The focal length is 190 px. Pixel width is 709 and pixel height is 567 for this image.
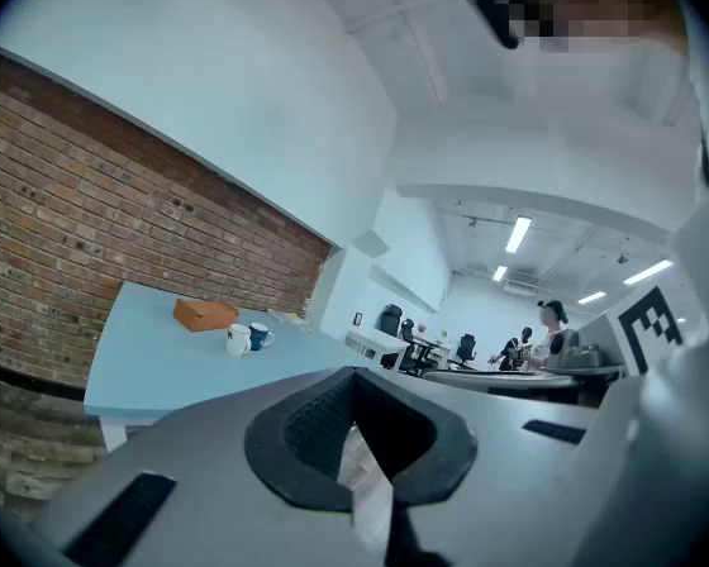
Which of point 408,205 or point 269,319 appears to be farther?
point 408,205

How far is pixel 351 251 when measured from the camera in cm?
155.0

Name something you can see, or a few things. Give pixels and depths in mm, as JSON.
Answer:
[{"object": "white cup", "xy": [237, 338], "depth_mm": 546}]

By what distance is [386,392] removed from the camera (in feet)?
0.276

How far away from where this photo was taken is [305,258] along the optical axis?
1.435m

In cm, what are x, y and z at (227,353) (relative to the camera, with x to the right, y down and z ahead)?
(-42.3, 23.9, 54.9)

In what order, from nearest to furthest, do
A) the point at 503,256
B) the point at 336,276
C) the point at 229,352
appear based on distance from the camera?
the point at 229,352, the point at 336,276, the point at 503,256

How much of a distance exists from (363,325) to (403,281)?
826mm

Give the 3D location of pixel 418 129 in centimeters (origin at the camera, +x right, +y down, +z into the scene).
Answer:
(65.9, -155.0, 156.7)

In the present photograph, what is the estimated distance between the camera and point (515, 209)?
87.64 inches

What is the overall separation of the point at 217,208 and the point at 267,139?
0.458 m

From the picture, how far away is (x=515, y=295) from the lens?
478.9 cm

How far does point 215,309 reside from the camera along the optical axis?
0.688 meters

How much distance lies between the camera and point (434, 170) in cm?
136.8

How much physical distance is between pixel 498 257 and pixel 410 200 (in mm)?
3328

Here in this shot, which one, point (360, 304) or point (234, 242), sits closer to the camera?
point (234, 242)

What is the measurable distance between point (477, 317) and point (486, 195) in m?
5.137

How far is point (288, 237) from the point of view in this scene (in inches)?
49.48
